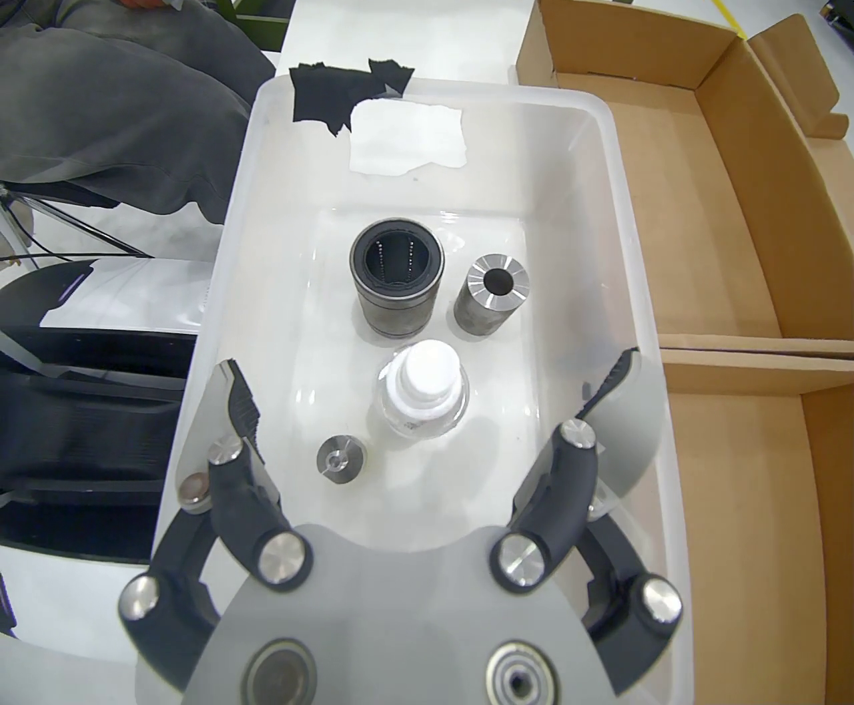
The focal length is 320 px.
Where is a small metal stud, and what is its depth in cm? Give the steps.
Position in the image: (342, 459)
Opposite edges: (327, 477), (354, 437)
Size in pixels = sqrt((354 - 327)^2 + (477 - 437)^2) = 48 px
Physical size: about 2.4 cm
Depth = focal length * physical size / size in pixels = 320 * 2.4 / 48 = 16.0 cm
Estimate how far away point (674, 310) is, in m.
0.244
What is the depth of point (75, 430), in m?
0.442
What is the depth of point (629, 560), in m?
0.073
